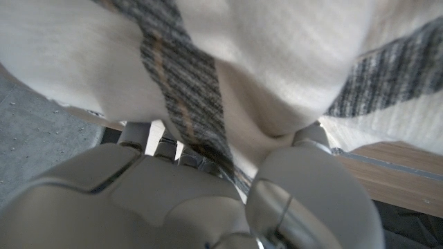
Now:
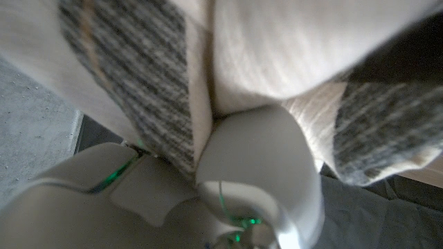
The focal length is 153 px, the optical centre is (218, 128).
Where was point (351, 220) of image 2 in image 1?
out of view
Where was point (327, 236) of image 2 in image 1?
out of view
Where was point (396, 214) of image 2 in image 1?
out of view
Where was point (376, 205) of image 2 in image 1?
out of view
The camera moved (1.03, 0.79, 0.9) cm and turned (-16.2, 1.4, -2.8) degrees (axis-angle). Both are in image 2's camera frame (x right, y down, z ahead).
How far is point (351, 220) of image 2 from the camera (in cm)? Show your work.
Match in image 1: out of view, so can't triangulate
Depth by eye ≈ 56.7 cm
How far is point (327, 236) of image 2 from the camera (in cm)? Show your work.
Match in image 1: out of view, so can't triangulate
Depth by eye ≈ 57.2 cm
